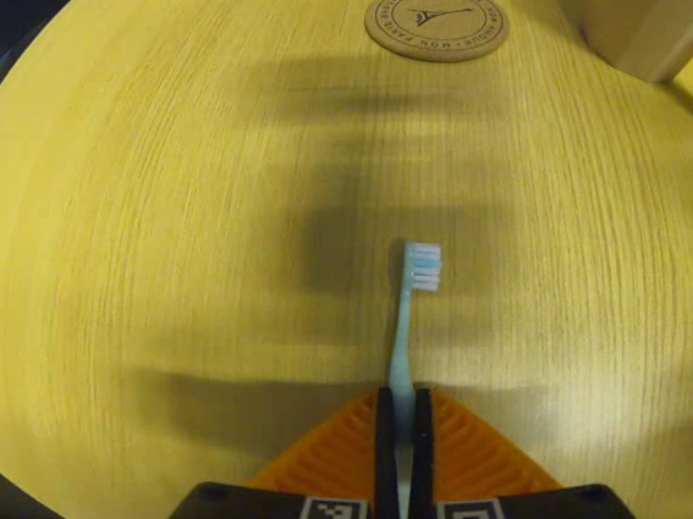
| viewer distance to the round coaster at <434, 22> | 196 mm. |
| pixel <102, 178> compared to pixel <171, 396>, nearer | Pixel <171, 396>. |
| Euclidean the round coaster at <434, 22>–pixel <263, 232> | 177 mm. |
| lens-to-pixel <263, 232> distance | 177 mm. |
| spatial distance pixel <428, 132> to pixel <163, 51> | 214 mm. |
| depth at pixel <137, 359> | 170 mm. |
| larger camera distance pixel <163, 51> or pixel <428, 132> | Pixel <163, 51>. |
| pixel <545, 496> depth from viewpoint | 63 mm. |
